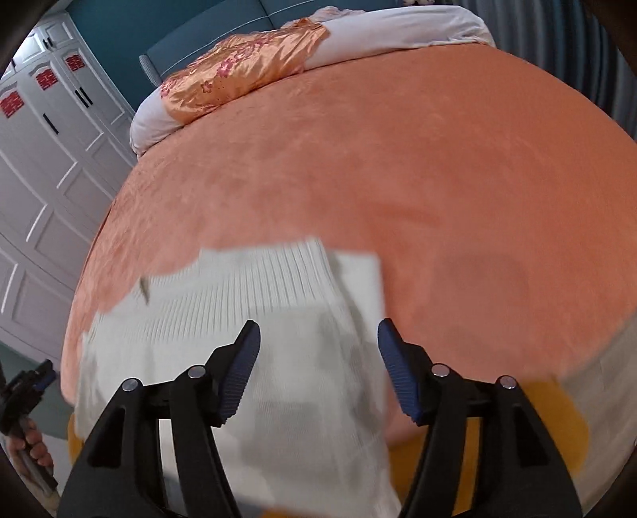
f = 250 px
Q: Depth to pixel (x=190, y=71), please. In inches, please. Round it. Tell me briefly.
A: That's 28 in.
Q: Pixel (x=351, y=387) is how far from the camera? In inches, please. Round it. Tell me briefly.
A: Somewhere near 7 in.
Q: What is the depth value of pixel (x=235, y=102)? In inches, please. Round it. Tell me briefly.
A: Pixel (x=235, y=102) sits about 30 in away.
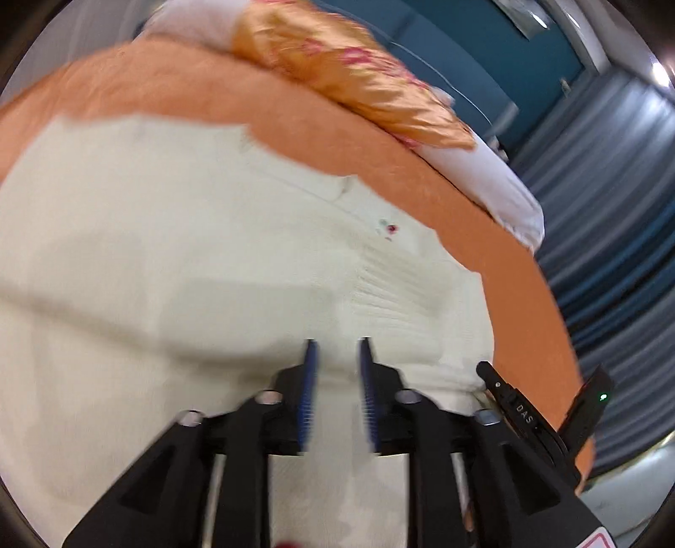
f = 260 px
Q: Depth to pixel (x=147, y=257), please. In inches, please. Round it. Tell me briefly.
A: That's 5 in.
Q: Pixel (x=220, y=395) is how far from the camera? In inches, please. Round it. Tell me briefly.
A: Somewhere near 5 in.
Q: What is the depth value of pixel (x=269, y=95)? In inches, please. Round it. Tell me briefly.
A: Pixel (x=269, y=95) sits about 15 in away.
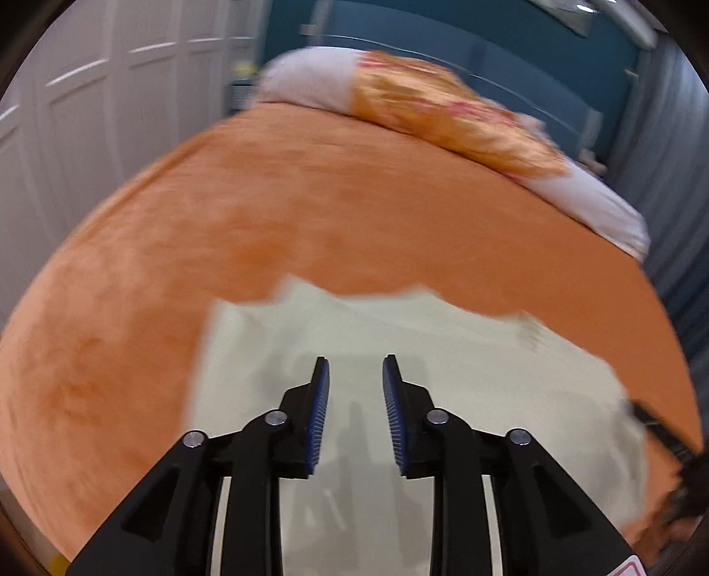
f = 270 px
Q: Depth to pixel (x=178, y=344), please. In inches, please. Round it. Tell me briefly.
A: That's 8 in.
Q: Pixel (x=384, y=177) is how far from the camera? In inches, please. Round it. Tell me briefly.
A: Somewhere near 19 in.
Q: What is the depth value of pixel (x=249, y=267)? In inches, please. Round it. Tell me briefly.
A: Pixel (x=249, y=267) sits about 11 in away.
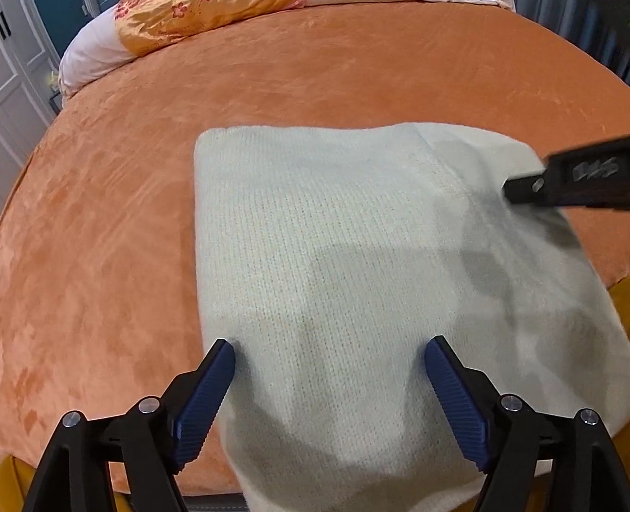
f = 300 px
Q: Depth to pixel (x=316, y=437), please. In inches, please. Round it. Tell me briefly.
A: That's 4 in.
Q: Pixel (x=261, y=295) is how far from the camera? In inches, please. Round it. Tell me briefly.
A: Somewhere near 5 in.
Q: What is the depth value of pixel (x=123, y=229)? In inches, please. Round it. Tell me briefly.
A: Pixel (x=123, y=229) sits about 11 in away.
